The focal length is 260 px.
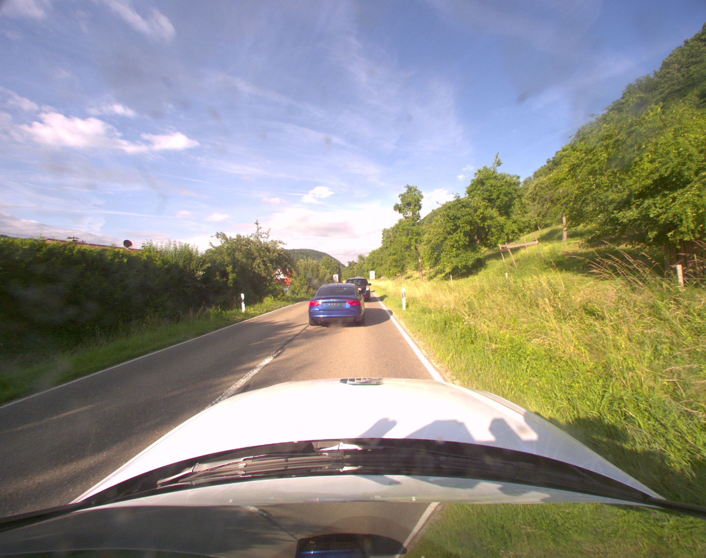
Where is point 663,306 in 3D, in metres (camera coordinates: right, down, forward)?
(4.77, 0.44, 4.13)

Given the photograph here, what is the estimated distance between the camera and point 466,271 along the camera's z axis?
2406 centimetres

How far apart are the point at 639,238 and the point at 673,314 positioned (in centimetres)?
668

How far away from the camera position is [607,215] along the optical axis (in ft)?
30.5

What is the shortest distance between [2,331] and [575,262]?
2183cm

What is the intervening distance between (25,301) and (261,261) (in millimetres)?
14513

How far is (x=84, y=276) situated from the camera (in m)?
9.32

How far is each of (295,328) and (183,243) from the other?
10789mm

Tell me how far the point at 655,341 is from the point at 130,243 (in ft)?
140

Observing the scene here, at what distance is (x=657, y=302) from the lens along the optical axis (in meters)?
4.05

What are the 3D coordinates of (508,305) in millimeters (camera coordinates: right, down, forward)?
(4071, 757, 7126)

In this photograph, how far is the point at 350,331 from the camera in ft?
24.8

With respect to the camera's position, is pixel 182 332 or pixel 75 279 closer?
pixel 182 332

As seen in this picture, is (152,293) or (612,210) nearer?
(612,210)

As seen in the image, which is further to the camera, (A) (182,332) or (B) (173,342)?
(A) (182,332)

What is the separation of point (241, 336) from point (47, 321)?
251 inches

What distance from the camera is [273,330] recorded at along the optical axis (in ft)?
26.6

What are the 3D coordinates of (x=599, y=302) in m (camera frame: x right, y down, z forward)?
(4.80, 0.50, 5.24)

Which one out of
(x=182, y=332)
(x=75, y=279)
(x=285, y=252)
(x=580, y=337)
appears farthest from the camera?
(x=285, y=252)

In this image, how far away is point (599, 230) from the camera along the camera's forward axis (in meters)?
8.56

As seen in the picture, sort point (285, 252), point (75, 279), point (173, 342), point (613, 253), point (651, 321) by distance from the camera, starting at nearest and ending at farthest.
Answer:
point (651, 321), point (173, 342), point (75, 279), point (613, 253), point (285, 252)

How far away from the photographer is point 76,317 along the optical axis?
9.10m

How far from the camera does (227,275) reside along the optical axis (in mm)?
16240
